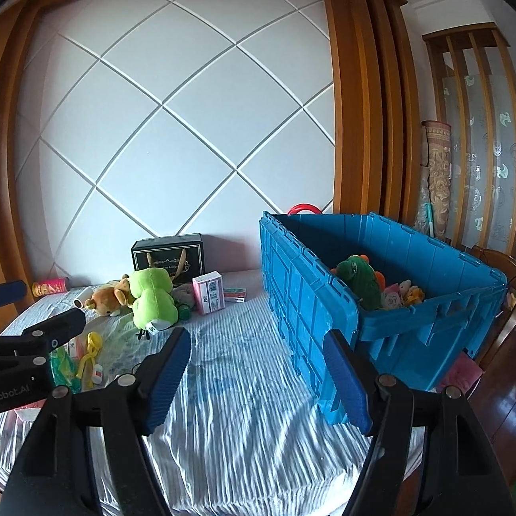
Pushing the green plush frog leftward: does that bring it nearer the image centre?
No

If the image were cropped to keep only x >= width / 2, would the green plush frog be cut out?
Yes

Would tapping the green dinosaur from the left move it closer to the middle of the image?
No

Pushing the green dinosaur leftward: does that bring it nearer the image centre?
Yes

